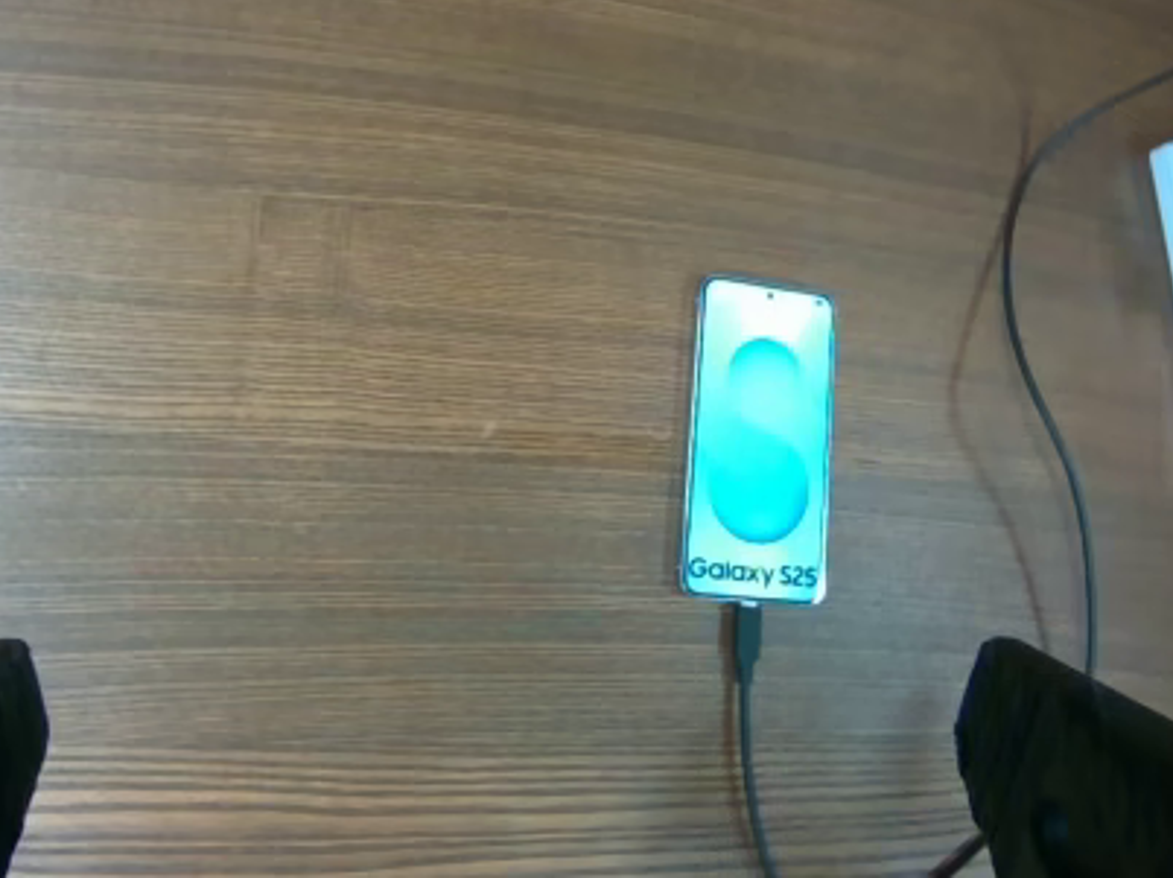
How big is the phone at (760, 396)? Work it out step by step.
Physical size ≈ 14.6 cm
Edge pixels: (751, 600), (766, 283)
Size in the image = √((766 − 751)² + (600 − 283)²) = 317 px
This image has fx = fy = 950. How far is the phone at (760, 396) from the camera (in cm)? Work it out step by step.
Distance = focal length × physical size ÷ size in the image = 950 × 14.6 ÷ 317 = 43.8 cm
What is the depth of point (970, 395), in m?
0.479
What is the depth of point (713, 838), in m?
0.412
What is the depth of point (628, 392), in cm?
43.0
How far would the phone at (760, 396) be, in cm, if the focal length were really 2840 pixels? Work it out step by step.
Distance = focal length × physical size ÷ size in the image = 2840 × 14.6 ÷ 317 = 130.8 cm
